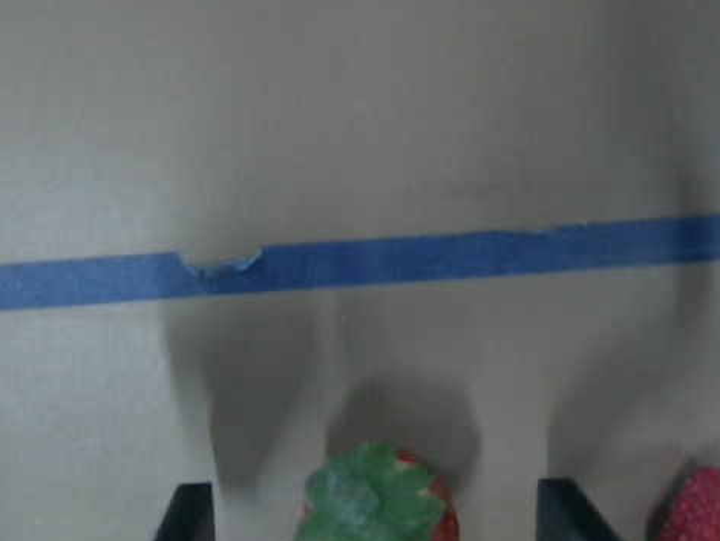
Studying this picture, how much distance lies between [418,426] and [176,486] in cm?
5.4

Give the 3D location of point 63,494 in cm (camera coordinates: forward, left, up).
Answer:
(15.5, 6.6, -5.0)

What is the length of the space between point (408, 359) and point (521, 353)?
0.079 feet

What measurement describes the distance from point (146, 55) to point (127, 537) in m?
0.11

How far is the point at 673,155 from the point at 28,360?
13.7 centimetres

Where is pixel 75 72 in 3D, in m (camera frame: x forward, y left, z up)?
(0.129, 0.053, 0.037)

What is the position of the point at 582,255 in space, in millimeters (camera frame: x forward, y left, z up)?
(148, -45, 3)

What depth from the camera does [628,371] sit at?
157 mm

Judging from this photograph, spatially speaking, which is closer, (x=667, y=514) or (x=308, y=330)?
(x=308, y=330)

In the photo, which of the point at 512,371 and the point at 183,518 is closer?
the point at 183,518

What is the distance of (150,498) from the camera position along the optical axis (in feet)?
0.52

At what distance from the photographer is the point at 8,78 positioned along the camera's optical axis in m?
0.13

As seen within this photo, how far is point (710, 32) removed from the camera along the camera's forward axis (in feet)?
0.45

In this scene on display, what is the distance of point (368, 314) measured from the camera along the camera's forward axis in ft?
0.49

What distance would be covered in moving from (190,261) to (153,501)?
0.06 metres

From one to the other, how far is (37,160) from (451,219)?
0.268ft

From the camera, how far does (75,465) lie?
0.15m

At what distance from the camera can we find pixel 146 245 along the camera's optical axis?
0.14 meters

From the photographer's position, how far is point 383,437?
0.517ft

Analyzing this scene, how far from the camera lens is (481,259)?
0.481 feet

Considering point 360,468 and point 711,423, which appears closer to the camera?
point 360,468
